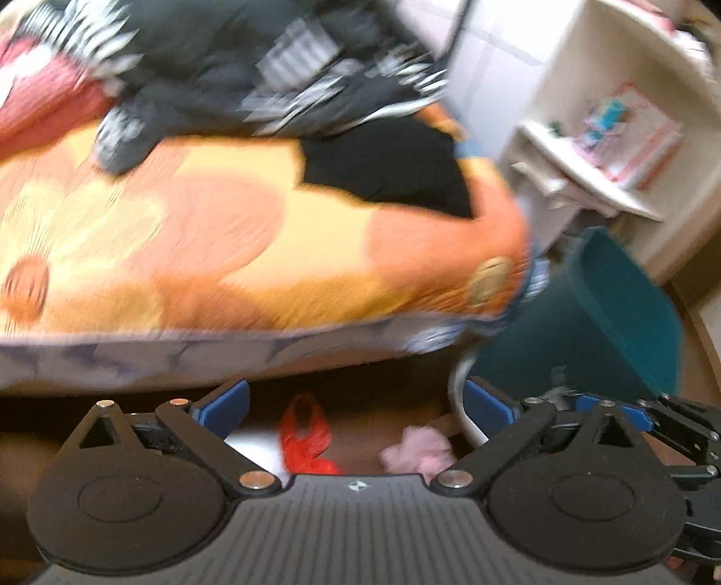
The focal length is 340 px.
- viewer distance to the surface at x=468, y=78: 34.8 inches.
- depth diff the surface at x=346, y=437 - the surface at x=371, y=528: 21.8 inches.
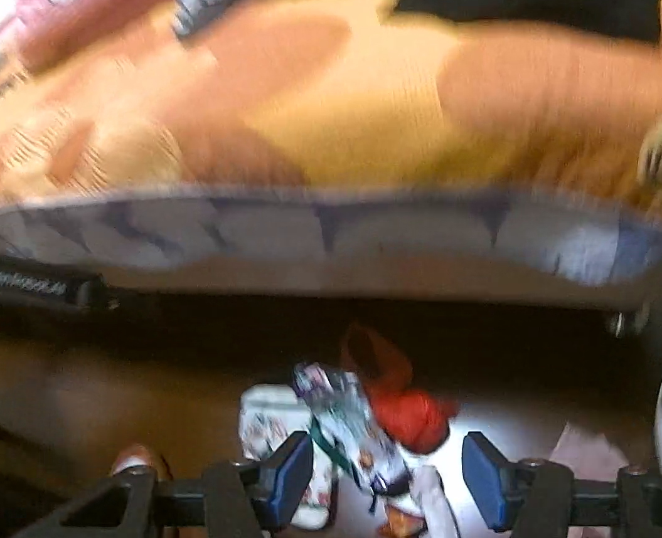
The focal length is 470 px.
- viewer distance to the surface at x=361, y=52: 12.9 inches.
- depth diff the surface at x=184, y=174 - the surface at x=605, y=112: 4.6 inches.
